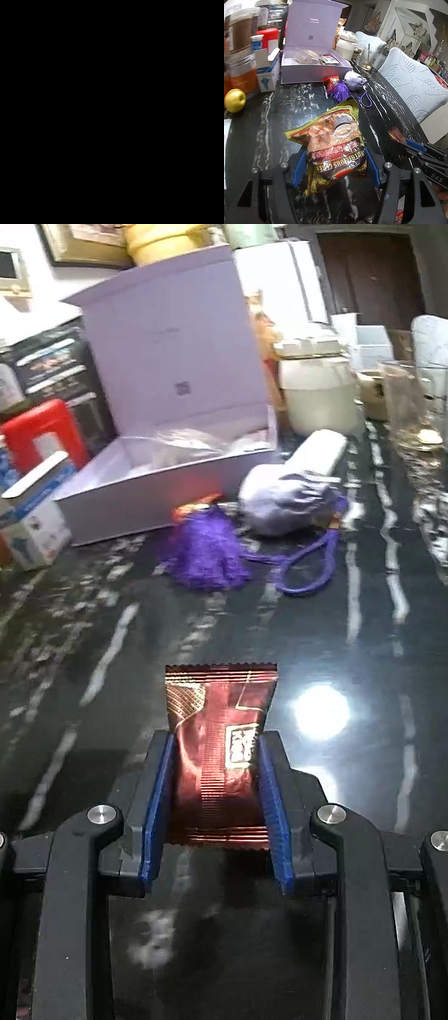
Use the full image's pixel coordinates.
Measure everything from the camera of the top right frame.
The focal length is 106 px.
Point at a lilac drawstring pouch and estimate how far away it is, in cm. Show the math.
Location: (355, 82)
Edge pixels: (348, 71), (361, 90)
Size in the image = sqrt((361 - 348)**2 + (90 - 71)**2) = 23 px
Physical size ~ 7.2 cm
Distance from the camera = focal length * physical size / size in the image = 106 * 7.2 / 23 = 33.2 cm
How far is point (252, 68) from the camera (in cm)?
17.0
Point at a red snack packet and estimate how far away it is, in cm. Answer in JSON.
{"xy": [332, 80], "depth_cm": 28.2}
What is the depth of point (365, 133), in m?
0.231
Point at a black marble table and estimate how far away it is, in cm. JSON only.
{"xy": [249, 137], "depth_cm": 15.0}
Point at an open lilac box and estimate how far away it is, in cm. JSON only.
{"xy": [315, 68], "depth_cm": 27.4}
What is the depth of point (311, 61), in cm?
37.3
